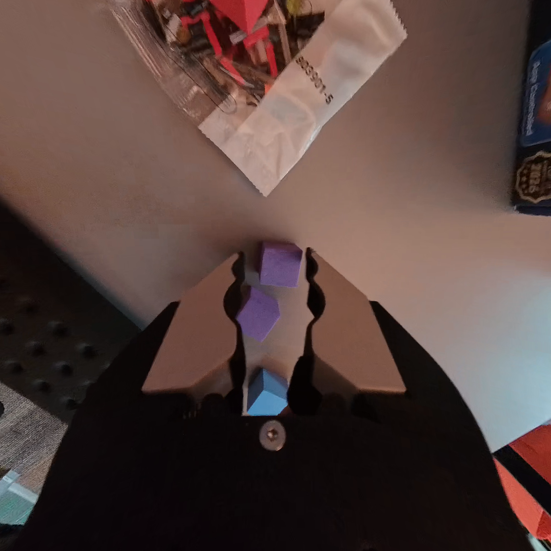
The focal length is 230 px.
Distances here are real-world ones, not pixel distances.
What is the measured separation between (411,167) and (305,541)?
19.2 centimetres

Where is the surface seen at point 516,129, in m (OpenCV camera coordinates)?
(0.165, -0.099, 0.157)

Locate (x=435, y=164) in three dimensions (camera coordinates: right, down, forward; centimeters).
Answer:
(11.1, -7.7, 16.1)

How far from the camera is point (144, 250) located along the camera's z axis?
0.532 ft

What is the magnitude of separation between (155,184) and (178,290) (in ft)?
0.243

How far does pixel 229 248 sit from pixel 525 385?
30.7 centimetres

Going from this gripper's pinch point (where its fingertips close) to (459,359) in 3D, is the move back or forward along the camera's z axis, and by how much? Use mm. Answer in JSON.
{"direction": "forward", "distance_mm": 56}

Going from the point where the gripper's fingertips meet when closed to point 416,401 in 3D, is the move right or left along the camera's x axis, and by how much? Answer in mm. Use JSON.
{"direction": "right", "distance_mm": 36}

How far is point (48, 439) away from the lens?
1063 mm

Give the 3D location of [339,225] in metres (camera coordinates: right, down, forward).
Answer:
(0.047, -0.036, 0.168)

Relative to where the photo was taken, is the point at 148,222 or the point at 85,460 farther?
the point at 148,222

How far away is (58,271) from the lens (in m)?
0.149

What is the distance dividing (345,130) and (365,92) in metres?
0.024

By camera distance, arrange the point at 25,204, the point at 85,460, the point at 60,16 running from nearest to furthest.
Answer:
1. the point at 85,460
2. the point at 60,16
3. the point at 25,204

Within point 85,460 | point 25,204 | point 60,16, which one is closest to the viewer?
point 85,460

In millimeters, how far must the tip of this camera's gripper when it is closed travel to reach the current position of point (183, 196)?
73

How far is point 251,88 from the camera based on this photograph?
13.7 cm

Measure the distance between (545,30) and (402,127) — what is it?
0.276 ft

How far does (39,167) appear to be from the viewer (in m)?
0.143

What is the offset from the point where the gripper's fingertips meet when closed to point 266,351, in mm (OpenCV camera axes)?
(-8, 78, 39)

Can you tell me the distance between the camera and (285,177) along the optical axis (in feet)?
0.514

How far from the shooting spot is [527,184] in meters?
0.156

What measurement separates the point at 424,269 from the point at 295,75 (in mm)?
161

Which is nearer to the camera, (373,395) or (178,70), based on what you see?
(373,395)

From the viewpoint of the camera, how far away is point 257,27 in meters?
0.129

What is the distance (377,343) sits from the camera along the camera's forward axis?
7.6 centimetres

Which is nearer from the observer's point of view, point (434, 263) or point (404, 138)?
point (404, 138)
